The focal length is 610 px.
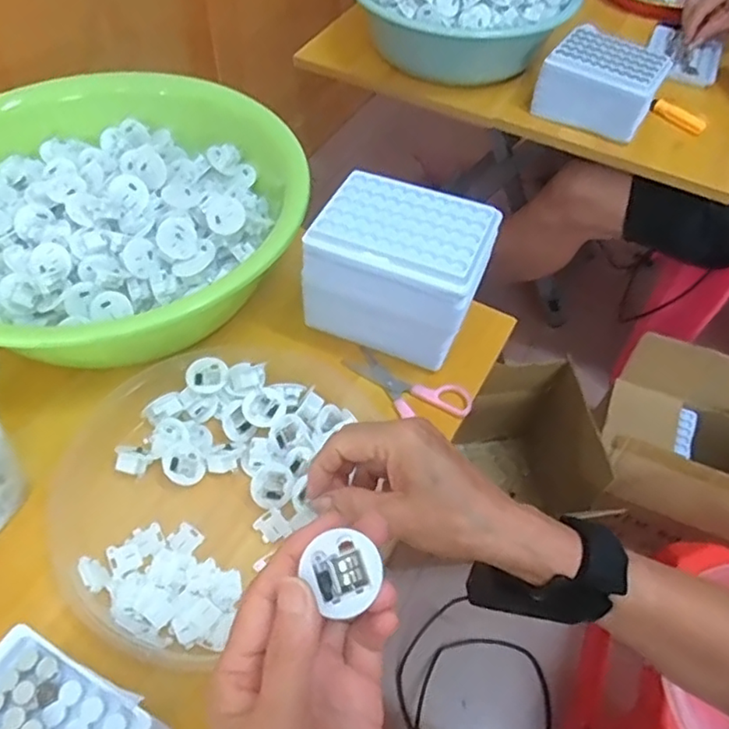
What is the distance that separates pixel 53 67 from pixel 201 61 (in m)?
0.284

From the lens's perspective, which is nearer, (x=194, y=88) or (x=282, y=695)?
(x=282, y=695)

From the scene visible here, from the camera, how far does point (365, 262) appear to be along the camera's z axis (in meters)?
0.445

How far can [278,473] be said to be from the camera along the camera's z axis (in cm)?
45.2

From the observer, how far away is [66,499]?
17.03 inches

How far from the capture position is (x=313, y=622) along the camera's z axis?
0.227 meters

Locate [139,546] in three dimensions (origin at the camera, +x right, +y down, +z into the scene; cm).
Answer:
(-15.8, 12.8, 43.1)

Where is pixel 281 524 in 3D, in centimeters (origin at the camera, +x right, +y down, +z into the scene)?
(-6.0, 11.5, 44.1)

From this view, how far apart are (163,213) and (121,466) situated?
0.724ft

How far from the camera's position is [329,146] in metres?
1.493

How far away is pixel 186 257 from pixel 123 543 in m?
0.226

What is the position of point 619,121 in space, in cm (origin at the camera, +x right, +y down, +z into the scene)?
(29.8, -28.4, 71.8)

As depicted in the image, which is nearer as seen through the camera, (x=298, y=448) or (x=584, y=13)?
(x=298, y=448)

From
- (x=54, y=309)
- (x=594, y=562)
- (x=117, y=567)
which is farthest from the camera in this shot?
(x=54, y=309)

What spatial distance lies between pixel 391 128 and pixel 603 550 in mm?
1244

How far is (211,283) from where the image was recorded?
0.502 meters

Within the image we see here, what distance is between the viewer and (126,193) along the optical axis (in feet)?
1.736

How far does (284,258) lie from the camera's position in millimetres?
571

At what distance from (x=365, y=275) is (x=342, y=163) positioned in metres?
1.126

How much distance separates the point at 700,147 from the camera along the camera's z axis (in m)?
0.733

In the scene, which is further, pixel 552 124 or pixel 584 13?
pixel 584 13

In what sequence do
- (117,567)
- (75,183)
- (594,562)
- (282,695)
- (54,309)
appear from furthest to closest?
(75,183) > (54,309) > (117,567) > (594,562) > (282,695)

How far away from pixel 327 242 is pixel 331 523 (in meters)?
0.256
